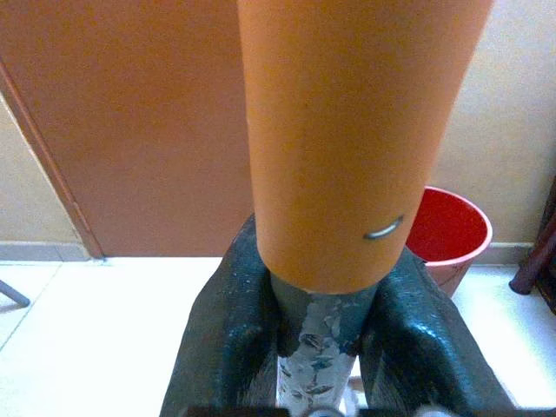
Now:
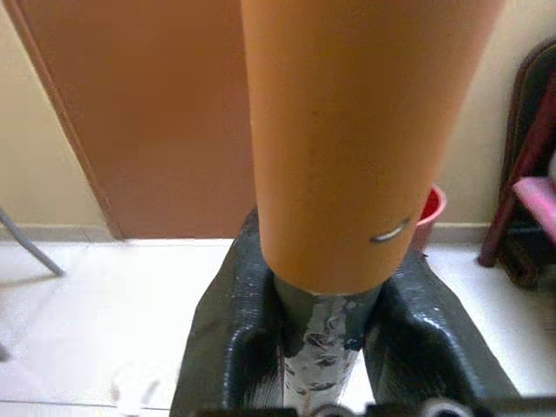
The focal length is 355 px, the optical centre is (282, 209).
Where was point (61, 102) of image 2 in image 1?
[17, 96]
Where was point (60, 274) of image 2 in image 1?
[25, 304]
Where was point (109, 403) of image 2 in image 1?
out of view
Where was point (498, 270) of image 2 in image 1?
[534, 299]
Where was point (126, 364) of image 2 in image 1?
out of view
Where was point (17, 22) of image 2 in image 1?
out of view
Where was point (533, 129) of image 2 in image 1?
out of view
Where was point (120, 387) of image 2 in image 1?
out of view
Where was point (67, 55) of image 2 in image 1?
[22, 36]
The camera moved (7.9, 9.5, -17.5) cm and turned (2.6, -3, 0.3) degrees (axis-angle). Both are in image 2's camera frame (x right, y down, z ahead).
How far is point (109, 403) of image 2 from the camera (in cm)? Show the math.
Match in image 1: out of view, so can't triangulate
Estimated depth ≈ 85.2 cm
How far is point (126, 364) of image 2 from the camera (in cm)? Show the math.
Match in image 1: out of view, so can't triangulate
Estimated depth ≈ 92.6 cm
